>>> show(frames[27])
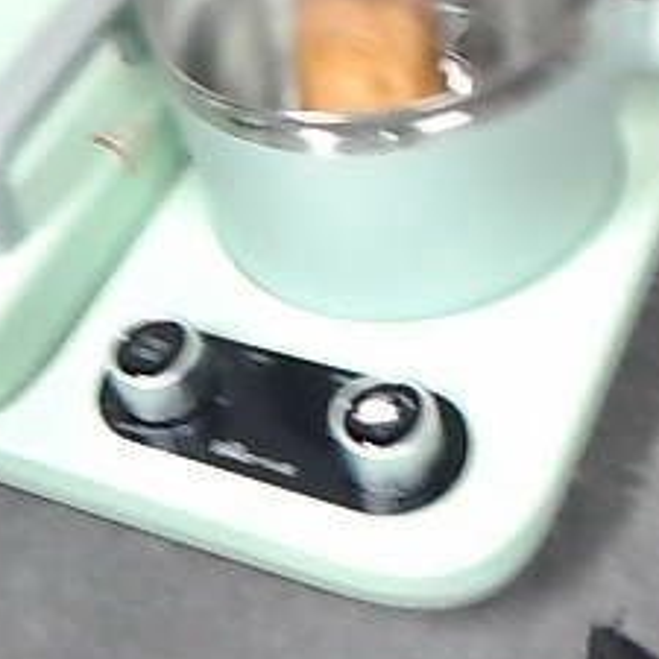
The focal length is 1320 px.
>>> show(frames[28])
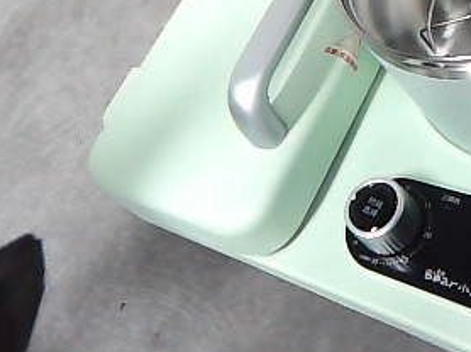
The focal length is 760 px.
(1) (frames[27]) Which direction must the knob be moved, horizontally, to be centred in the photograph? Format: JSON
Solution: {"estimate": "right"}
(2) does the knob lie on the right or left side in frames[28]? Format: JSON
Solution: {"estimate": "right"}
